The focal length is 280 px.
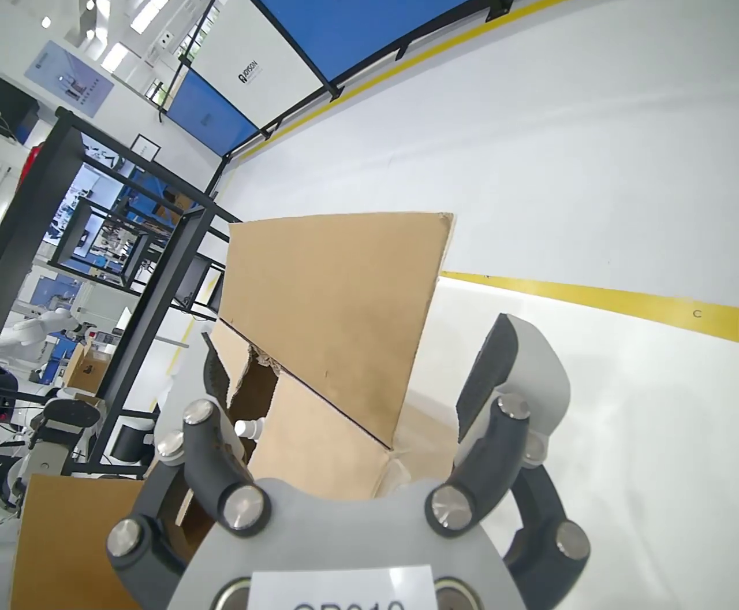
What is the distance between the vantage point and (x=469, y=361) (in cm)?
28.5

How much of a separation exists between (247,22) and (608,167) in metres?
2.769

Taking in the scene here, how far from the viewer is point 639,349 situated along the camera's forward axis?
0.654 ft

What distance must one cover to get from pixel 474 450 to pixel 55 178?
1042mm

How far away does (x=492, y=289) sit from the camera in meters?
0.298

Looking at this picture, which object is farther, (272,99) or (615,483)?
(272,99)

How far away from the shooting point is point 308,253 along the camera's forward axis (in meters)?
0.218

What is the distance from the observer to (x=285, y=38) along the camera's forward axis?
2106 millimetres

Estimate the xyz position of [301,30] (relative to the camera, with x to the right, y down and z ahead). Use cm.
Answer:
(-40.6, -216.5, 202.3)

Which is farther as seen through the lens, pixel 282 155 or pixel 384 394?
pixel 282 155

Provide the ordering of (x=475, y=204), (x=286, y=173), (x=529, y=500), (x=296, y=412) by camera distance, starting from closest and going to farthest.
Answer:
(x=529, y=500) → (x=296, y=412) → (x=475, y=204) → (x=286, y=173)

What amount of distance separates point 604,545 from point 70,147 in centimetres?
115.4

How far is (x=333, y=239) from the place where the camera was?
0.643 feet

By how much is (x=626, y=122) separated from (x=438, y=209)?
0.714 meters

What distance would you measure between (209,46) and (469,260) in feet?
10.375

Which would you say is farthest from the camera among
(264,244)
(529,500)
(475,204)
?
(475,204)

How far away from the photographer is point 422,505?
0.062 metres

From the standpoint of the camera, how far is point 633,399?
193 millimetres

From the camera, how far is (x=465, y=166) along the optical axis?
1.237m

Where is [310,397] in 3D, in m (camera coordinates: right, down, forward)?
(-0.031, 0.063, 0.197)

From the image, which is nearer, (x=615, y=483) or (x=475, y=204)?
(x=615, y=483)

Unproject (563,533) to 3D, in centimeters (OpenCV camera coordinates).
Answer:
(5.3, 5.6, 6.6)

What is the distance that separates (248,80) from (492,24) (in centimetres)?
230.2
